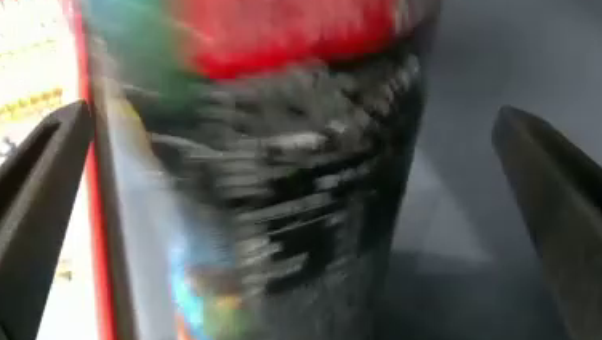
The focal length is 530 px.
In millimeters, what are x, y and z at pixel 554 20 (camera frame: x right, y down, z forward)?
(159, -95, 343)

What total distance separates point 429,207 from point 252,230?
162 mm

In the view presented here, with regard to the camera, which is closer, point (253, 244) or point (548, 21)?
point (253, 244)

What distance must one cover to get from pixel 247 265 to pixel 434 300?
13.2cm

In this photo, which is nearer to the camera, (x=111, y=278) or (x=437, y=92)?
(x=111, y=278)

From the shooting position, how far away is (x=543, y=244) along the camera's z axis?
108 mm

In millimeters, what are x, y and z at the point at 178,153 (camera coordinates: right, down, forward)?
(-22, -3, 91)

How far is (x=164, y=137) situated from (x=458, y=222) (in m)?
0.184

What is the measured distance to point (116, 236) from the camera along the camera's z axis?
22.5cm

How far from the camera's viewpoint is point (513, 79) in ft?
1.015

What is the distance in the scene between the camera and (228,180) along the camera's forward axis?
0.309ft

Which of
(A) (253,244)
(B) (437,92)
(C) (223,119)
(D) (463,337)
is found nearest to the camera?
(C) (223,119)

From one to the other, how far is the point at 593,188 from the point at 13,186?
0.104 metres

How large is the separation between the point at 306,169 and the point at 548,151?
0.049m

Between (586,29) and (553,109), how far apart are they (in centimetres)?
7.7

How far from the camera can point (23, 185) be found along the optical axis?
91mm

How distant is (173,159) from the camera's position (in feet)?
0.304

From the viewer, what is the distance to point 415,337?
210 millimetres

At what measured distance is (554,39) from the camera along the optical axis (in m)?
0.331

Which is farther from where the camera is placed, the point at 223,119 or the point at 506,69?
the point at 506,69

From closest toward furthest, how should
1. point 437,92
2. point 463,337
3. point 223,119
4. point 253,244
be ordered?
point 223,119
point 253,244
point 463,337
point 437,92

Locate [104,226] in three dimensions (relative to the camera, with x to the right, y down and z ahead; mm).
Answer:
(-86, 25, 228)

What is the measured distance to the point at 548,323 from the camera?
0.710ft
